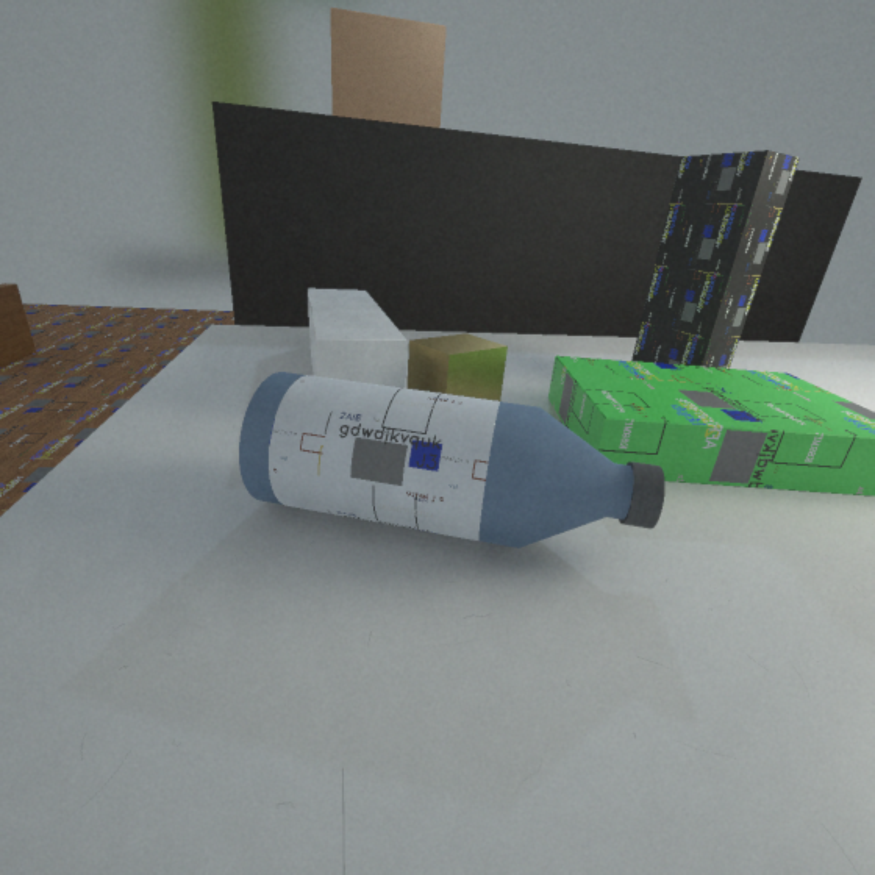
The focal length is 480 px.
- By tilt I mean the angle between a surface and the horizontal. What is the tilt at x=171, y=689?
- about 0 deg
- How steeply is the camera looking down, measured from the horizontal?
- about 24 deg
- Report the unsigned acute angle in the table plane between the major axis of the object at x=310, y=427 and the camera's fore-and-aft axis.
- about 80 deg
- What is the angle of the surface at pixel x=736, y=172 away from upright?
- about 0 deg
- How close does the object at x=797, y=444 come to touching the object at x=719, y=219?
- about 7 millimetres
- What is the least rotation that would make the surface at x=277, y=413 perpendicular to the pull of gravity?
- about 44 deg
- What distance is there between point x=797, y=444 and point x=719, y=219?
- about 221 millimetres
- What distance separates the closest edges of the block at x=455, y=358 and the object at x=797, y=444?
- about 51 millimetres
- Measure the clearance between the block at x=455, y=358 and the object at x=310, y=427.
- about 89 millimetres
